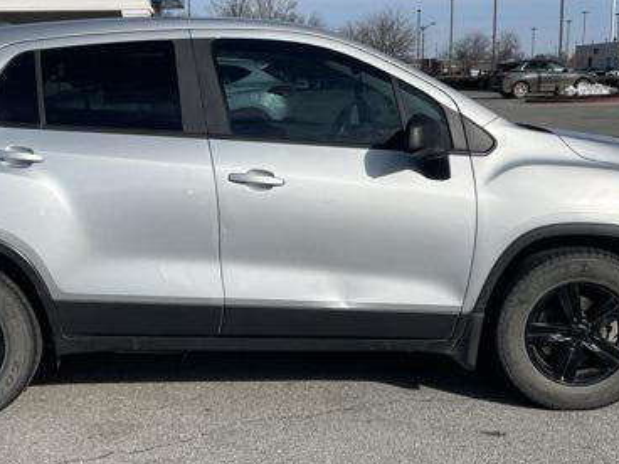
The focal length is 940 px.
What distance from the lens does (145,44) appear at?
14.3 feet

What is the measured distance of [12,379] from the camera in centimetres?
433

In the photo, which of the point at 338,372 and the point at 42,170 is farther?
the point at 338,372

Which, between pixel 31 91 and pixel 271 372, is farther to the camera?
pixel 271 372

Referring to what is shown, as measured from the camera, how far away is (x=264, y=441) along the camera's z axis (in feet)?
13.8

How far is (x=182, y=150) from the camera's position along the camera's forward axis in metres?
4.24

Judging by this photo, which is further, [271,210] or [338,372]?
[338,372]

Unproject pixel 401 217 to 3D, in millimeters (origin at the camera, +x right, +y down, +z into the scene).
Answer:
(413, -64, 4318)

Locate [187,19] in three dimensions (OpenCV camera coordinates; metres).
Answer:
(-0.59, -1.03, 4.54)

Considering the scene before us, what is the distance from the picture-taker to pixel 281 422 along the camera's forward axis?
4416 mm

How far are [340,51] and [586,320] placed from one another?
173 cm

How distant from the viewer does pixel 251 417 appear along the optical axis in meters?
4.47

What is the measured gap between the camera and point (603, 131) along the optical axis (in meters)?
22.2

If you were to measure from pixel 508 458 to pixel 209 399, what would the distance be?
1.49 metres

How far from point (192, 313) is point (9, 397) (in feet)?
3.19

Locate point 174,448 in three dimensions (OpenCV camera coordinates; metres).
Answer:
(-0.60, 0.96, 4.11)

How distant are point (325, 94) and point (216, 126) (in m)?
0.54

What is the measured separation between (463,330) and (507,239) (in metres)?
0.48

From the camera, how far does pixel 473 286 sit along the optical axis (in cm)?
444

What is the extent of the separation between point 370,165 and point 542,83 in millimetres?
41733

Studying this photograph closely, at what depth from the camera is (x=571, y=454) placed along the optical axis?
4.15 meters
